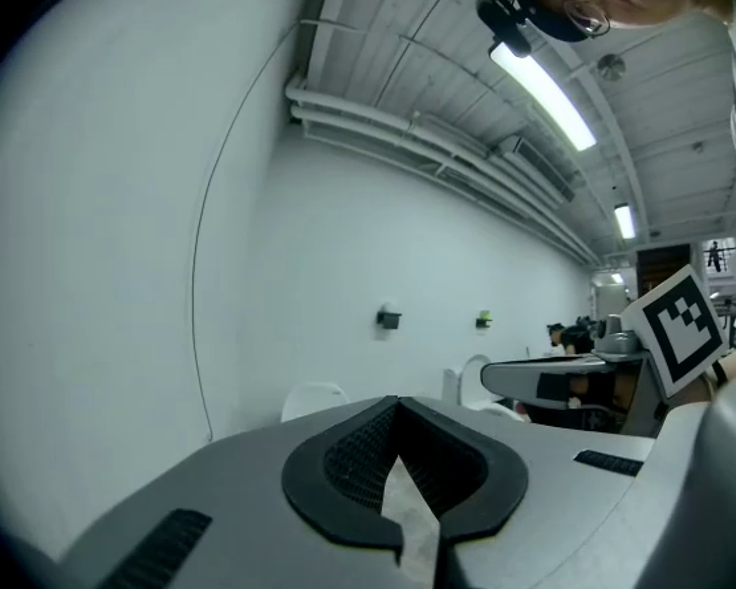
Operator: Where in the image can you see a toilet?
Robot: (310, 395)
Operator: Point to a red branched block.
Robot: I can't see the red branched block here.
